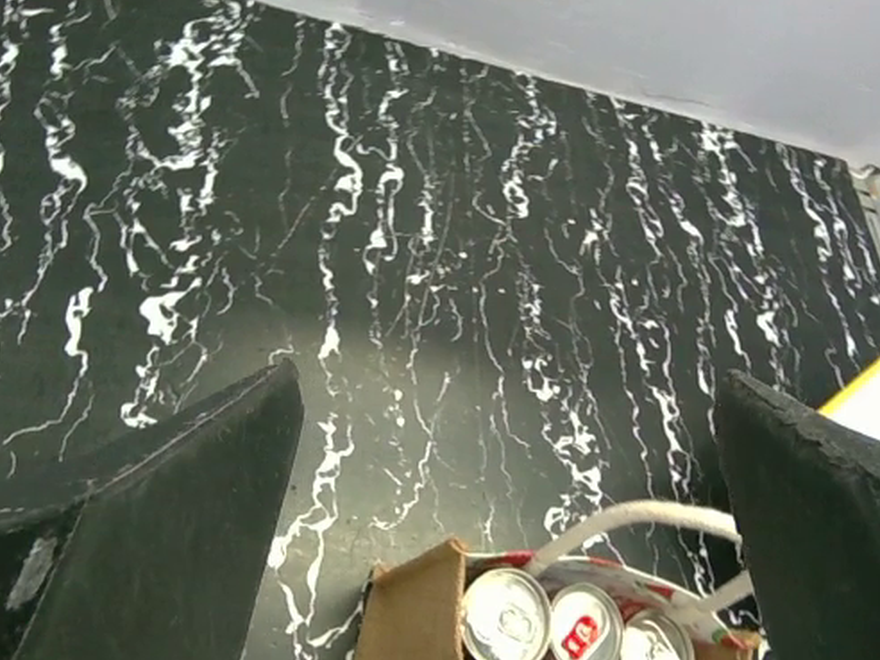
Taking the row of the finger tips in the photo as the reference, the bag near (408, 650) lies below it.
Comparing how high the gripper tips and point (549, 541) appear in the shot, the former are higher.
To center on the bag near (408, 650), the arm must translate left.
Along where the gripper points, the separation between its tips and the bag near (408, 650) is 2.1 cm.
